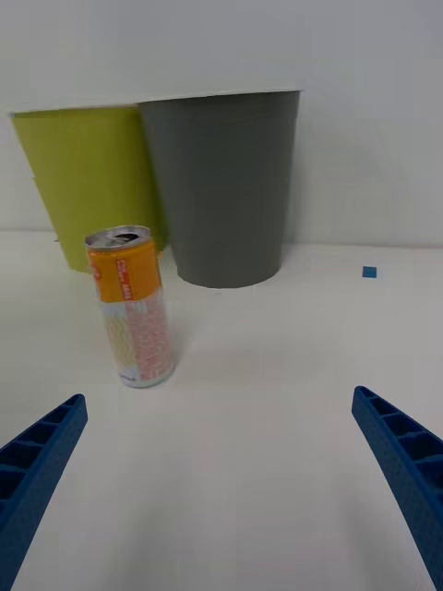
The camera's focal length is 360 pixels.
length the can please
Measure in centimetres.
13.8
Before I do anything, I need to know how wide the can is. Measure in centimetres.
4.9
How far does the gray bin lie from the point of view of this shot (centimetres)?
41.0
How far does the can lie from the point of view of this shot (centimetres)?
27.9
